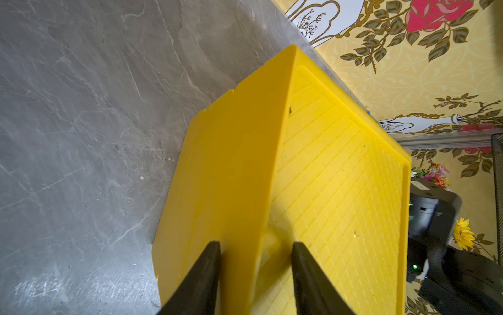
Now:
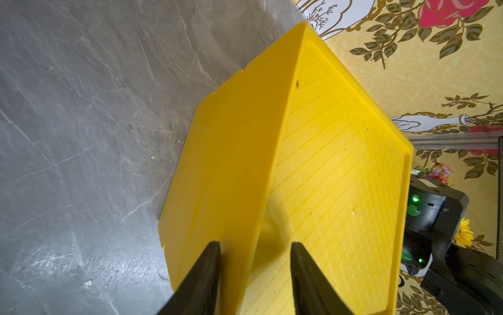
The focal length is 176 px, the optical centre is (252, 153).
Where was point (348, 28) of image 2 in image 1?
[337, 35]
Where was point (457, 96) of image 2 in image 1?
[448, 97]
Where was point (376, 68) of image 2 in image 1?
[368, 72]
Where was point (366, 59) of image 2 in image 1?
[357, 64]
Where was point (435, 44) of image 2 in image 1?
[423, 47]
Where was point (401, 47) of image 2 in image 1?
[390, 51]
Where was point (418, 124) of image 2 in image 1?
[411, 125]
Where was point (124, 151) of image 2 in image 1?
[111, 173]
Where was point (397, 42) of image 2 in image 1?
[386, 46]
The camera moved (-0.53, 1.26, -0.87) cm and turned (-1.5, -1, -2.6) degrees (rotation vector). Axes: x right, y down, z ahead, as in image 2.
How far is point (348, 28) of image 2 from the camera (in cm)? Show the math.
In image 1: (337, 35)
Lens distortion: small, but non-square pixels can throw off triangulation
Depth by eye ≈ 44.5 cm
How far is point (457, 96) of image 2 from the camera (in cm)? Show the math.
In image 1: (448, 97)
Lens distortion: small
Without the rotation = (448, 97) rotated by (1.5, 1, 2.6) degrees = (459, 100)
Disparity in y = 100 - 96 = 4 px, too small to triangulate
Depth by eye ≈ 50.8 cm
